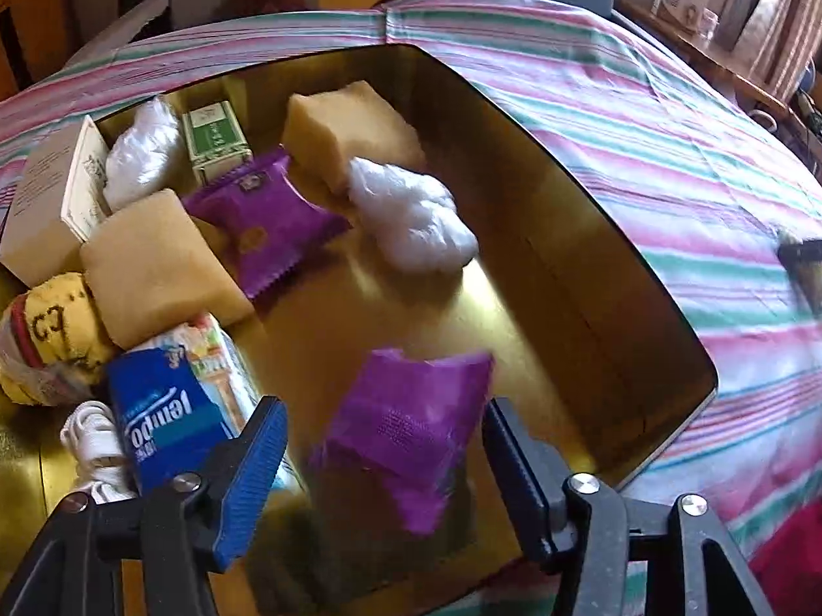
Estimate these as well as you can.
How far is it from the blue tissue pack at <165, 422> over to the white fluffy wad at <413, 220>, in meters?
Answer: 0.125
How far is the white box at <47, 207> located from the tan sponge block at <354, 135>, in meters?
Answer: 0.162
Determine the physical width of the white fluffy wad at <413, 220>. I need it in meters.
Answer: 0.039
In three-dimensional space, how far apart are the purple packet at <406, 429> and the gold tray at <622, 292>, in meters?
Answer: 0.107
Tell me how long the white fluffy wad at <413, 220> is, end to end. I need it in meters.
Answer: 0.059
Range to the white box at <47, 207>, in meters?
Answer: 0.138
